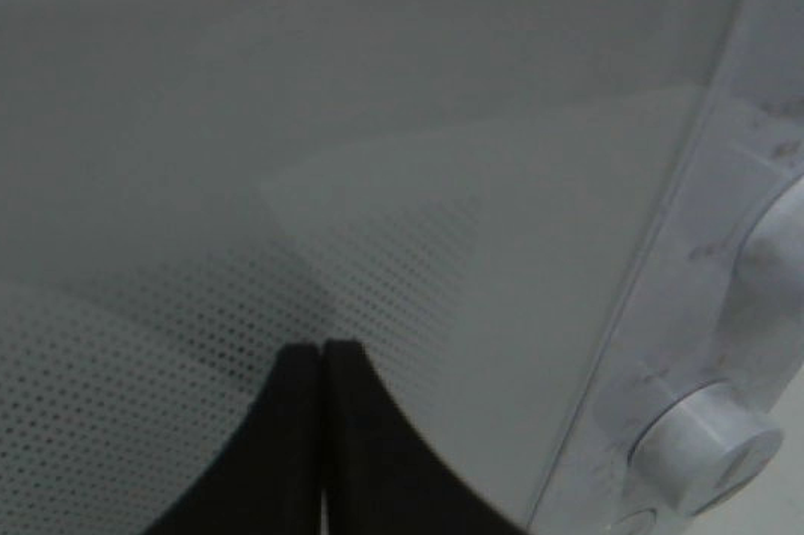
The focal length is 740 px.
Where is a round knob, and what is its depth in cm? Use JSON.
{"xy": [708, 446], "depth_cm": 20.3}
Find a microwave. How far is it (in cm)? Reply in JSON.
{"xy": [159, 145], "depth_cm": 9.7}
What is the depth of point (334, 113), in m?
0.106
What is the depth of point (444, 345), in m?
0.150
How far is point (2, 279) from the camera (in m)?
0.097
